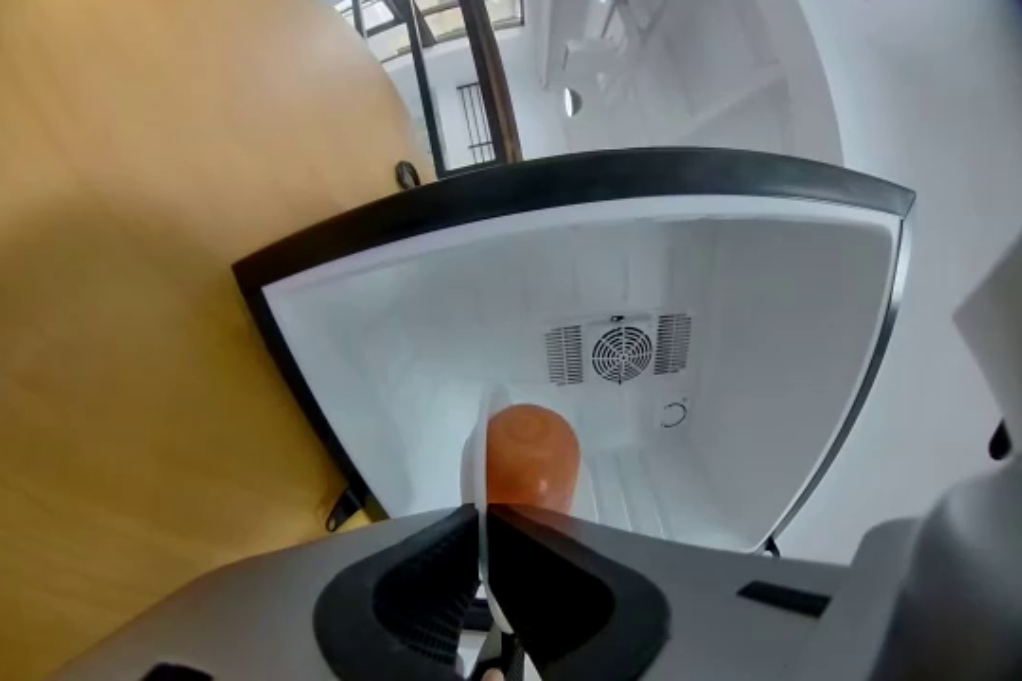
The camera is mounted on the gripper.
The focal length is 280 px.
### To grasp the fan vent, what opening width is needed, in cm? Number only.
8.0

